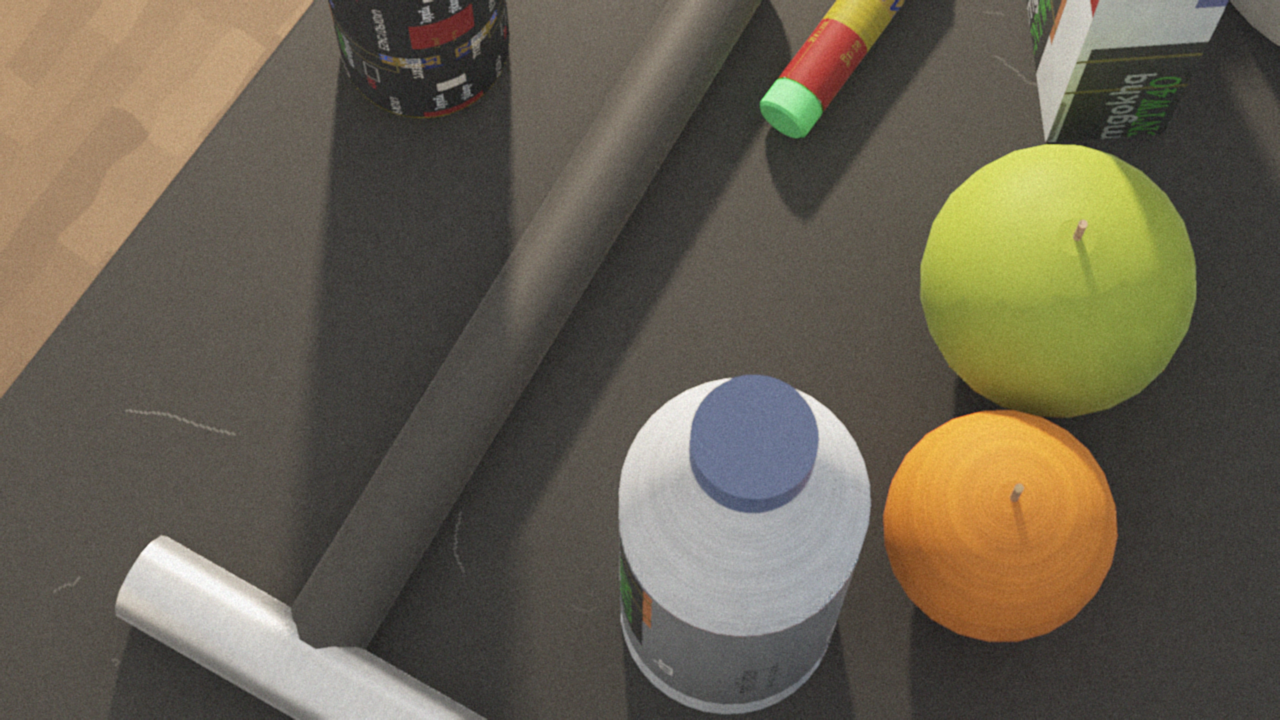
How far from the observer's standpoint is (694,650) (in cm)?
70.8

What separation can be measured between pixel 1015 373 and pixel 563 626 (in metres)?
0.151

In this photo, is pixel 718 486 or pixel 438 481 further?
pixel 438 481

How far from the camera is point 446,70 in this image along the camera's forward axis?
0.805 meters

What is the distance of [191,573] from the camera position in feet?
2.521

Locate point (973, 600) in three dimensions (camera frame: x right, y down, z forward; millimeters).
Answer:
(92, 66, 743)

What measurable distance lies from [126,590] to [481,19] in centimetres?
19.5

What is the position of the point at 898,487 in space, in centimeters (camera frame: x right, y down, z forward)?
(7.3, 3.6, 76.0)

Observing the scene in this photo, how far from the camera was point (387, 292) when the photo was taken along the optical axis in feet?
2.695

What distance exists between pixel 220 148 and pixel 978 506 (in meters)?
0.265

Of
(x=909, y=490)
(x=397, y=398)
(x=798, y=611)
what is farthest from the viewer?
(x=397, y=398)

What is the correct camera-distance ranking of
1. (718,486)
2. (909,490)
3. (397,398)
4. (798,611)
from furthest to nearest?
(397,398), (909,490), (798,611), (718,486)

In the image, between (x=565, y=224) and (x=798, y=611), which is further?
(x=565, y=224)

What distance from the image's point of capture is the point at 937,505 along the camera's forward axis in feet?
2.441

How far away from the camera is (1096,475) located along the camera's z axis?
753 millimetres

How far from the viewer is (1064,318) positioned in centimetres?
74.8

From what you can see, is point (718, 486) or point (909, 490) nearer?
point (718, 486)

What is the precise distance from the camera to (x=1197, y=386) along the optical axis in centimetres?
81.3

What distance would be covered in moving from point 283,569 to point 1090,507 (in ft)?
0.774

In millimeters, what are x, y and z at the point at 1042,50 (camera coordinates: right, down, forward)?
(124, -95, 831)

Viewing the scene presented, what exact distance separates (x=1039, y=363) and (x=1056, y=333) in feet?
0.035

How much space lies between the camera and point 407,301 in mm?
821

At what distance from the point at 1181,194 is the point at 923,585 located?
6.52 inches
